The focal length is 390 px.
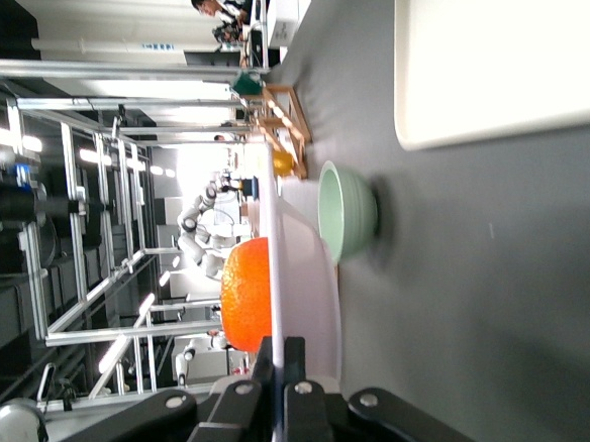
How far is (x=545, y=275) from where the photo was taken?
9.18 inches

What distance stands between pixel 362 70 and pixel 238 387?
50.0cm

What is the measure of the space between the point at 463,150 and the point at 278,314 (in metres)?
0.231

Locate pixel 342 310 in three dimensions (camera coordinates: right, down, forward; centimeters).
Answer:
(8.4, 15.6, 68.0)

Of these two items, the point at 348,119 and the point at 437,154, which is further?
the point at 348,119

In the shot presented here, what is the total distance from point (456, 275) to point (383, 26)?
30.5 cm

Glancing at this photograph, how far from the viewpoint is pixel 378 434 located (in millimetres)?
99

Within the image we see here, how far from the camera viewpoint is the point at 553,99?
0.219 metres

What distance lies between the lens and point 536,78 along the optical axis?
0.230m

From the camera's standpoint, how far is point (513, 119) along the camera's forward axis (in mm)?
250

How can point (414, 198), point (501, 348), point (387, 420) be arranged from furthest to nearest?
point (414, 198) → point (501, 348) → point (387, 420)

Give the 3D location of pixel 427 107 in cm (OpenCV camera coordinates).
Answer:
(12.2, -10.4, 35.7)

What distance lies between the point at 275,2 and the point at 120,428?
3.672 feet

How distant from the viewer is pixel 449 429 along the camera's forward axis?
0.315ft

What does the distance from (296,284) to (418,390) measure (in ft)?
0.975

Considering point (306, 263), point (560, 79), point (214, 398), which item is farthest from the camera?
point (560, 79)

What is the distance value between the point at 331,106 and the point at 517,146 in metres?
0.473

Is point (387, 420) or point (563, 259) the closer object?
point (387, 420)

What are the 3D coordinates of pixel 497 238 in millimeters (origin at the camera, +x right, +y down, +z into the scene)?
(144, 13, 275)

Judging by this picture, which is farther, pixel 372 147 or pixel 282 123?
pixel 282 123

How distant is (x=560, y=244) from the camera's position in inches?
8.72

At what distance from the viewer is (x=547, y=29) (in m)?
0.222

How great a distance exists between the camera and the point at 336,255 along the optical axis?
19.57 inches
